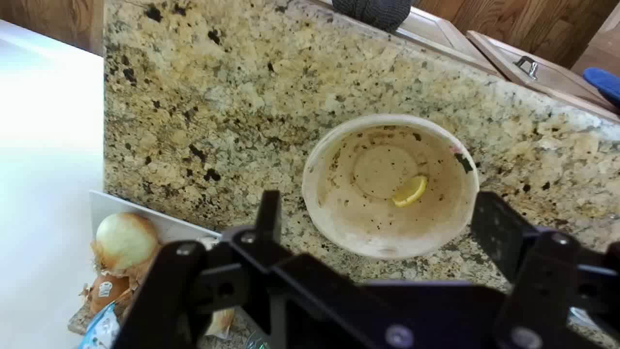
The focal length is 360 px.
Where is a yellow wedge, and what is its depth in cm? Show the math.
Pixel: (410, 191)
Endpoints: (394, 204), (427, 178)
Apparent span = sqrt((427 - 394)^2 + (204 - 178)^2) = 42 px
Actual span ≈ 5.5 cm
Distance = focal length * actual span / apparent span = 360 * 5.5 / 42 = 47.1 cm
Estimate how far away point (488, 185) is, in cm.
46.5
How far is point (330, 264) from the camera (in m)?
0.592
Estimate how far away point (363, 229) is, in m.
0.495
